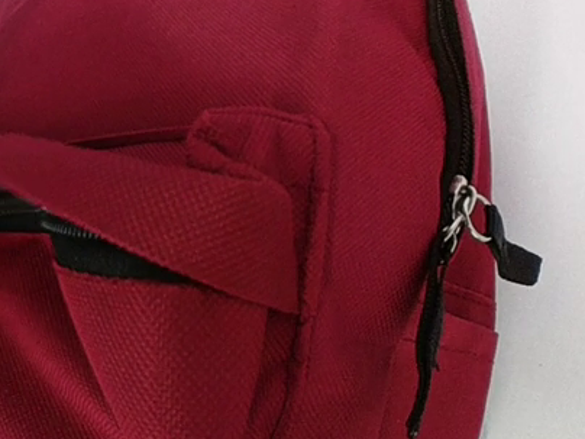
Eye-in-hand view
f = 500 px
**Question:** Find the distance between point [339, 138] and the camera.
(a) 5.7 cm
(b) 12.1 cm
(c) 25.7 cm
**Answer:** (b)

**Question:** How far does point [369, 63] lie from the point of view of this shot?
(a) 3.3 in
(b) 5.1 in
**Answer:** (b)

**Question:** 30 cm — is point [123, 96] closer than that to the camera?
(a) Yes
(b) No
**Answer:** (a)

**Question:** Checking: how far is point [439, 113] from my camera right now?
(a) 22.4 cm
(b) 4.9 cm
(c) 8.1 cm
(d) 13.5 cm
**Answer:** (d)

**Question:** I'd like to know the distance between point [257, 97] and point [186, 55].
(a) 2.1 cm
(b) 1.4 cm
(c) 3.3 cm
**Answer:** (c)

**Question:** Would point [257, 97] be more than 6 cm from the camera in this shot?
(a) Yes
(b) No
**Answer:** (a)

